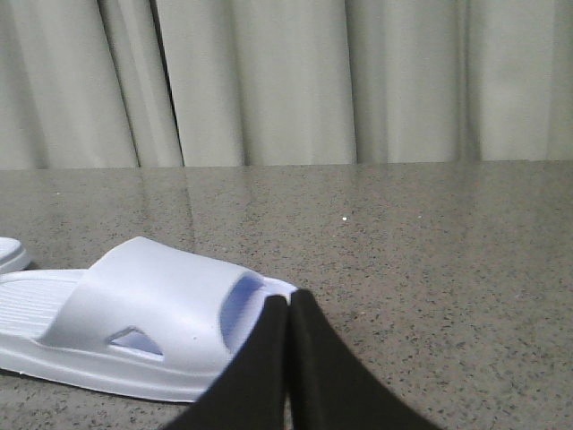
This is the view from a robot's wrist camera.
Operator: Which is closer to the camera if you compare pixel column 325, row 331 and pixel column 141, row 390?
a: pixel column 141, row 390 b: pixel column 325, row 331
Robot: b
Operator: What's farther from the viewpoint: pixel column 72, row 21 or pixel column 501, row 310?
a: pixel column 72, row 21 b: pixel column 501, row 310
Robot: a
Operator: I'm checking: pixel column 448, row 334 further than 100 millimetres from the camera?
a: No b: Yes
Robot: b
